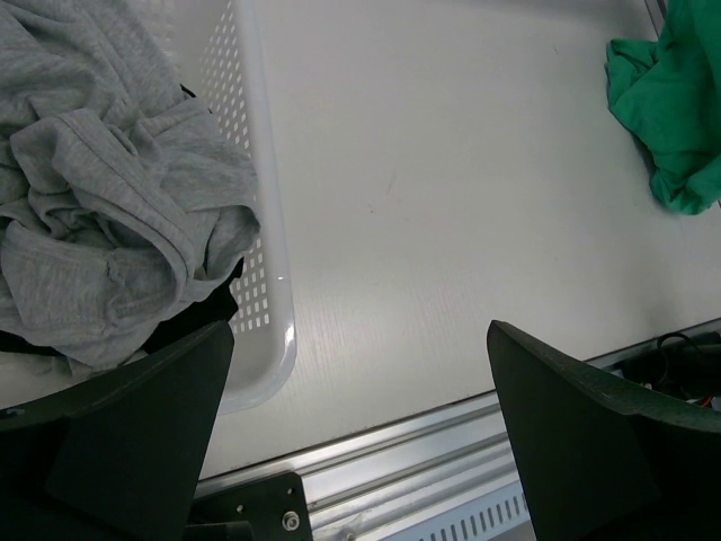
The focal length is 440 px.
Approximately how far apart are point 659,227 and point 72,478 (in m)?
0.740

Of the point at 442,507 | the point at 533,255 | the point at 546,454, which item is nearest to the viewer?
the point at 546,454

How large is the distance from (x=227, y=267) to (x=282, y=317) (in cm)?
4.7

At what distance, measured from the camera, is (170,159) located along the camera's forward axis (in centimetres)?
24.5

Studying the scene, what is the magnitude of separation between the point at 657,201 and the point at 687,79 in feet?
0.567

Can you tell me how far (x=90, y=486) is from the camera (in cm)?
7.4

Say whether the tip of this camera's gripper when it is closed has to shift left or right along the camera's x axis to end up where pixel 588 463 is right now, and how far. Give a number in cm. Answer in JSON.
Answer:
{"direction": "right", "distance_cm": 4.5}

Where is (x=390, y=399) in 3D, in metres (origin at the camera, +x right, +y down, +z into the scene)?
(0.025, 0.115, 0.415)

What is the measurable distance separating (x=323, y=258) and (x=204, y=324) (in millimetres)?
140

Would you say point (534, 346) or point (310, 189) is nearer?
point (534, 346)

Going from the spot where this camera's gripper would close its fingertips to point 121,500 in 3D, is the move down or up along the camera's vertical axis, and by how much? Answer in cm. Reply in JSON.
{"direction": "down", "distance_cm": 2.5}

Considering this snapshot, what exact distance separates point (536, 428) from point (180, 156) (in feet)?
0.755

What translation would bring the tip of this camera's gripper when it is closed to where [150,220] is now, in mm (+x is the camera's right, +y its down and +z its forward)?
(-101, -45, 63)

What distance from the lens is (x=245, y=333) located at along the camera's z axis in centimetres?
32.3

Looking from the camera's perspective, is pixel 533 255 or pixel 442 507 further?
pixel 533 255

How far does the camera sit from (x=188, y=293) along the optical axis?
249 mm

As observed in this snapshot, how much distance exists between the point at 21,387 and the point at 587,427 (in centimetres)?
35.4

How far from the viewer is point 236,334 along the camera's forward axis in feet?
1.102

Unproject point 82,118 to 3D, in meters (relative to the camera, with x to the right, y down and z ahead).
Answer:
(-0.132, -0.074, 0.205)

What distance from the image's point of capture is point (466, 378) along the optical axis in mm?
452

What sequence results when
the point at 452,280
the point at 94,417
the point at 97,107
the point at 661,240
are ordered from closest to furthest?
the point at 94,417 < the point at 97,107 < the point at 452,280 < the point at 661,240

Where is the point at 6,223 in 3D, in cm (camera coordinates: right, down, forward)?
(-18.5, -2.8, 22.6)

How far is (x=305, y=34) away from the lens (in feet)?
1.516

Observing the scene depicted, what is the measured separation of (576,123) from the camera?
60.3 cm

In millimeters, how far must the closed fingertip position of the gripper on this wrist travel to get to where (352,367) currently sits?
267

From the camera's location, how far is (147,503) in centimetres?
9.3

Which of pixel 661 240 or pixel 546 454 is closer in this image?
pixel 546 454
